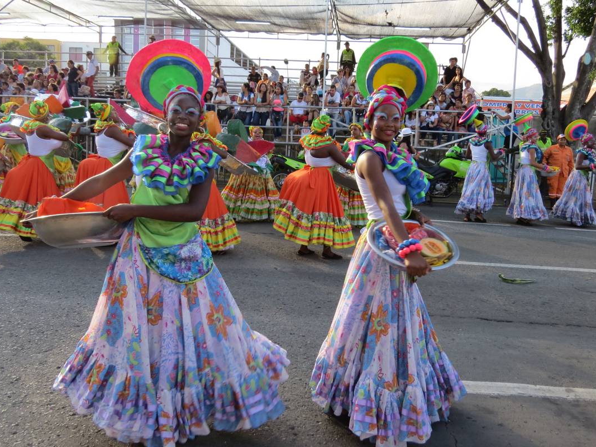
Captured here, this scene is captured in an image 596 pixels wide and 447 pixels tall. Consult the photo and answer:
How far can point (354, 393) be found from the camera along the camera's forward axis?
120 inches

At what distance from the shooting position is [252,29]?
724 inches

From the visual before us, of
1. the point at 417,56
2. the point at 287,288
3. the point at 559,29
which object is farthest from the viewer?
the point at 559,29

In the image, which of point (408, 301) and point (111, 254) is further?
point (111, 254)

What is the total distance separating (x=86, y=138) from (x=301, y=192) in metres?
9.84

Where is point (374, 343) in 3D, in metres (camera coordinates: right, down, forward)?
(0.40, 0.63, 3.03)

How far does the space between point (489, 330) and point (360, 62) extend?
2595 mm

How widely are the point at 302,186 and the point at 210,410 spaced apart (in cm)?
514

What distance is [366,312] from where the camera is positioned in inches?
122

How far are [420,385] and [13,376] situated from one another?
2.63 metres

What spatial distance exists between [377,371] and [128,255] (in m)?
1.41

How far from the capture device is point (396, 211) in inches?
115

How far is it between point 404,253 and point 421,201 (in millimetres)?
495

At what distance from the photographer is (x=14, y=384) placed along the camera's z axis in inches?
145

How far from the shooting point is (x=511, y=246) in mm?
8808

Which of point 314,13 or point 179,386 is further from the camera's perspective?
point 314,13

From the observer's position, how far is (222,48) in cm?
1991

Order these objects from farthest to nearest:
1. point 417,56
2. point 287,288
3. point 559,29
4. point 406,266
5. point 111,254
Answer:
point 559,29 > point 111,254 > point 287,288 > point 417,56 > point 406,266

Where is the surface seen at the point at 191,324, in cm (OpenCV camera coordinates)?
(-53, 50, 287)

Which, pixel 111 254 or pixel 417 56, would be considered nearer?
pixel 417 56

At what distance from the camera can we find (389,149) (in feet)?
10.4

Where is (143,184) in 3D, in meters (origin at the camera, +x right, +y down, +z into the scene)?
(-0.80, -0.20, 3.00)

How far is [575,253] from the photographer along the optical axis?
843cm
